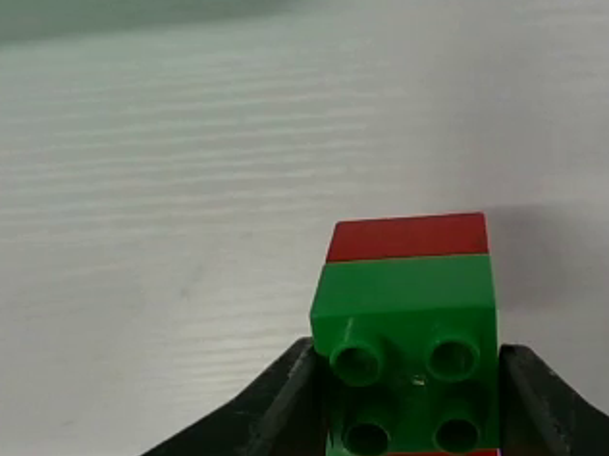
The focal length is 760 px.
1. State how much farther from the camera the spot at pixel (199, 93) is than the spot at pixel (344, 368). Use cm.
8.0
2. State how much farther from the camera the spot at pixel (35, 241) is than the spot at pixel (347, 337). Use cm.
10.8
3. State how much farther from the camera the spot at pixel (151, 27) is than the spot at pixel (340, 293). Use cm.
7.4
4. Find the distance between the spot at pixel (407, 281) and the camera. Use cm.
13.7
5. What distance is there between the spot at pixel (407, 281) and the spot at pixel (344, 368)? Use cm.
1.9
6. Length of the straight line joining the spot at pixel (347, 337) and the spot at pixel (151, 27)? Use cm.
11.8
